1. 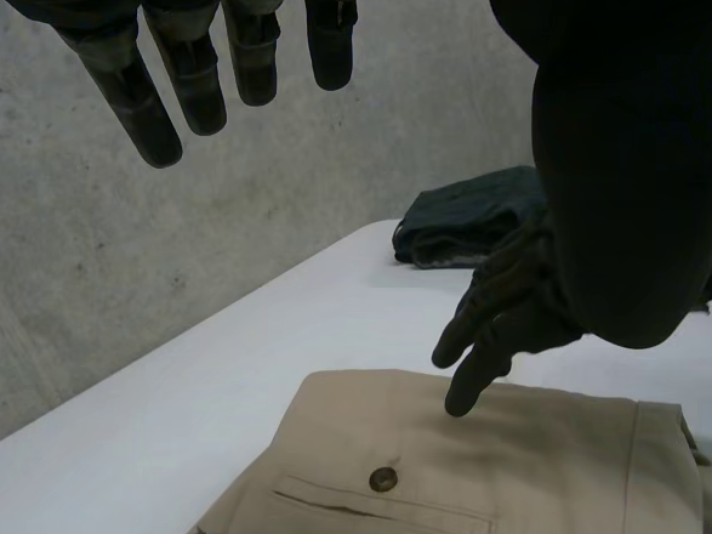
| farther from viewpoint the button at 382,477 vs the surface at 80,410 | the surface at 80,410 |
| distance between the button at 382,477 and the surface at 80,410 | 45.5 centimetres |
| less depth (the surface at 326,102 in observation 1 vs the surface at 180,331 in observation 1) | the surface at 180,331 in observation 1 |
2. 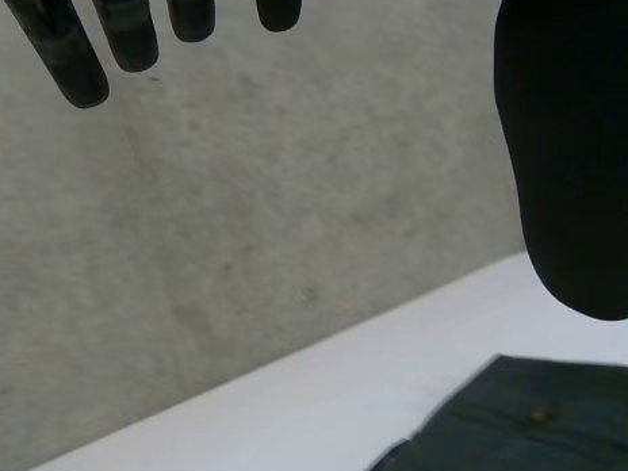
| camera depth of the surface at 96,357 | 66.0 centimetres |
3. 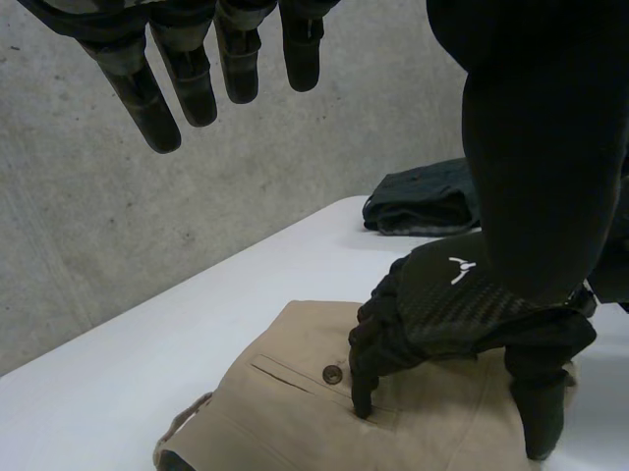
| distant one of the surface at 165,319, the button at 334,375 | the surface at 165,319 |
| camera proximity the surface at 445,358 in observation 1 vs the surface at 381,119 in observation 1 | the surface at 445,358 in observation 1 |
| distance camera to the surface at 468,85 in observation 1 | 126.5 centimetres |
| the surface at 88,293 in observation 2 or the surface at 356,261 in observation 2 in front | the surface at 88,293 in observation 2 |
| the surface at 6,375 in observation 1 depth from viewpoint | 56.7 centimetres |
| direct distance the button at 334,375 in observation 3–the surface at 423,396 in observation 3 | 7.0 centimetres |
